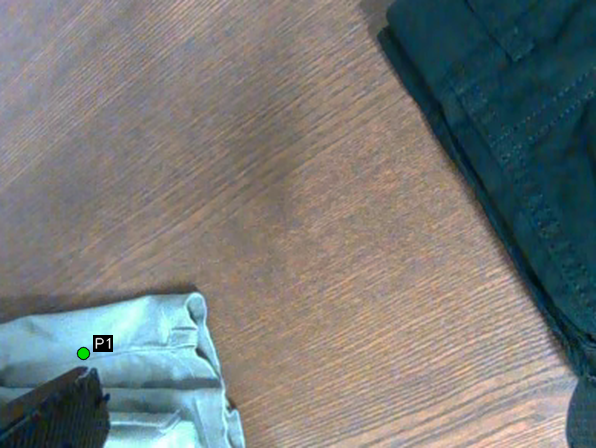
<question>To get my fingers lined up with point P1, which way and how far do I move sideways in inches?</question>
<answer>6.6 left</answer>
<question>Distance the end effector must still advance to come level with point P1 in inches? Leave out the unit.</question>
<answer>7.3</answer>
